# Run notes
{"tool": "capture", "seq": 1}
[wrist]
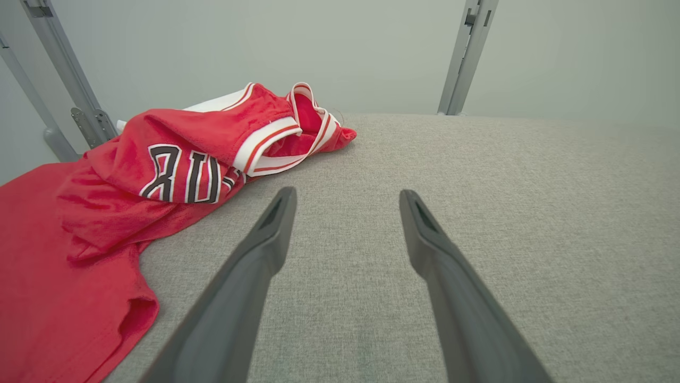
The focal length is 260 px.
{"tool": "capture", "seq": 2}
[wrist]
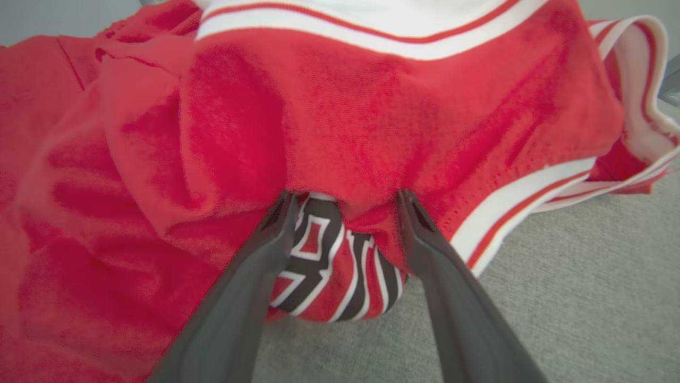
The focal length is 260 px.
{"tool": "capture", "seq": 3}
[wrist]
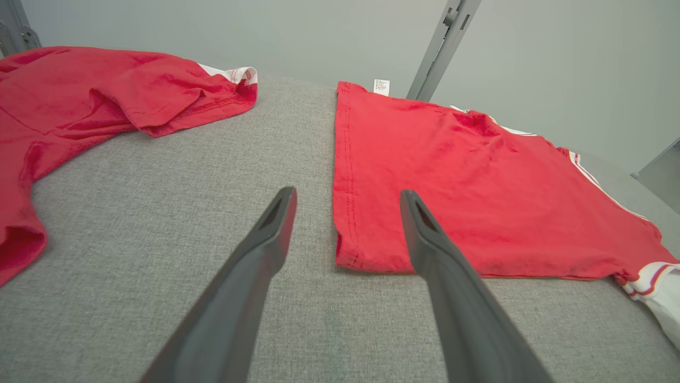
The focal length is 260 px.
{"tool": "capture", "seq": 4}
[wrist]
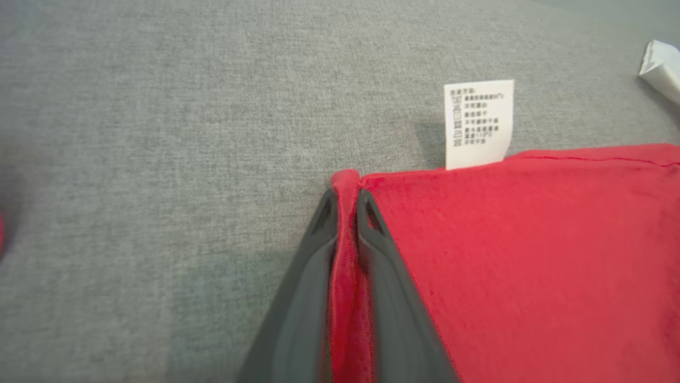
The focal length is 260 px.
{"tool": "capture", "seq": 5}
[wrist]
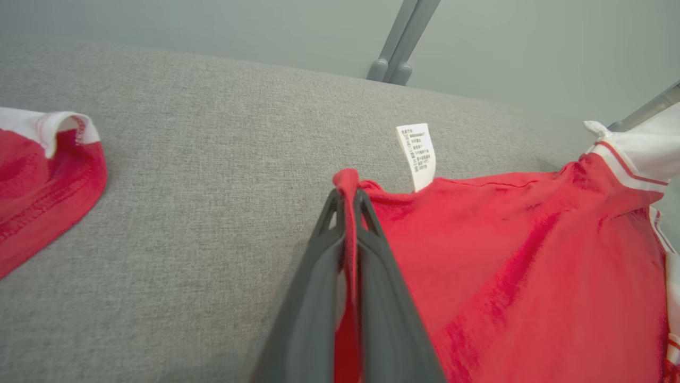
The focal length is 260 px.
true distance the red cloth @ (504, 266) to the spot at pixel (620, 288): 4.8 inches.
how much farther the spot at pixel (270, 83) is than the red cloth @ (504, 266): 2.3 inches.
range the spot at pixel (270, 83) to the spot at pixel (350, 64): 15.6 inches.
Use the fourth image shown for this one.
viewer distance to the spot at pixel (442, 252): 3.8 inches.
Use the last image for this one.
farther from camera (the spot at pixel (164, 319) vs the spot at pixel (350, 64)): The spot at pixel (350, 64).
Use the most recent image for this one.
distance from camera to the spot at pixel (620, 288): 7.7 inches.
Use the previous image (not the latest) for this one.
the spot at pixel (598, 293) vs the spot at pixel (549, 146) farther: The spot at pixel (549, 146).
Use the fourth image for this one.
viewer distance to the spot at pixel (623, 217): 4.7 inches.
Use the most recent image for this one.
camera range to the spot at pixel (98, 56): 7.9 inches.
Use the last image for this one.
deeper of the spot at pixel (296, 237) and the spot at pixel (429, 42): The spot at pixel (429, 42).
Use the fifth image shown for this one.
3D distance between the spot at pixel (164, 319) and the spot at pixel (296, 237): 2.8 inches.
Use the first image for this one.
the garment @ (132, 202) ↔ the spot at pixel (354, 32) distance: 23.0 inches.
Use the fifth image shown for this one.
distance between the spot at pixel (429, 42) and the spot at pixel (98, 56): 22.7 inches.
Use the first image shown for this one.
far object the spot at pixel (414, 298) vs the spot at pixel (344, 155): The spot at pixel (344, 155).
